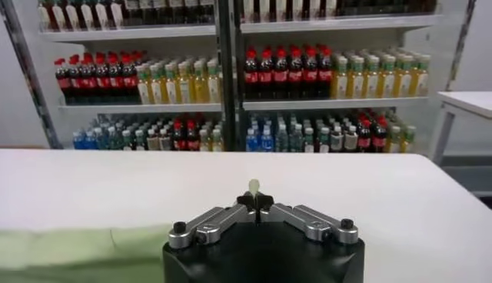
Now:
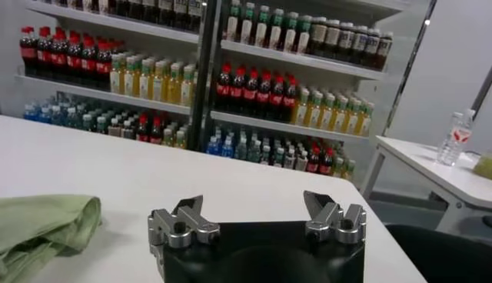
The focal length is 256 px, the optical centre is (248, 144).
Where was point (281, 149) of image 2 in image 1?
[325, 129]
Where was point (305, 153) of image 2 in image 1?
[353, 128]
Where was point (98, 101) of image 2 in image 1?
[134, 116]
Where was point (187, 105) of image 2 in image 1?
[217, 102]
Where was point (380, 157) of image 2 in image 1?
[448, 116]
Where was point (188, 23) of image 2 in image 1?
[203, 15]
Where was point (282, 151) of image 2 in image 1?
[327, 130]
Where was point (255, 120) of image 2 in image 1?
[291, 102]
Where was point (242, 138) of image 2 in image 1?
[280, 124]
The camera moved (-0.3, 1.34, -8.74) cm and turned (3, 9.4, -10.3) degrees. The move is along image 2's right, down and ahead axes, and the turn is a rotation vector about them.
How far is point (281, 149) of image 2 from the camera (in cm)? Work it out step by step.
Same point in image 1: (325, 129)
Lens distortion: small
With the camera's turn undone = (325, 129) rotated by (-3, -9.4, 10.3) degrees = (281, 152)
Shift in y = 152 − 149 = 3 px, too small to triangulate
Estimated depth ≈ 143.6 cm
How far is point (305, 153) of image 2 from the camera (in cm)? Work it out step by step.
Same point in image 1: (353, 128)
Lens distortion: small
With the camera's turn undone = (353, 128) rotated by (-3, -9.4, 10.3) degrees = (307, 156)
Shift in y = 156 − 153 = 3 px, too small to triangulate
Estimated depth ≈ 144.6 cm
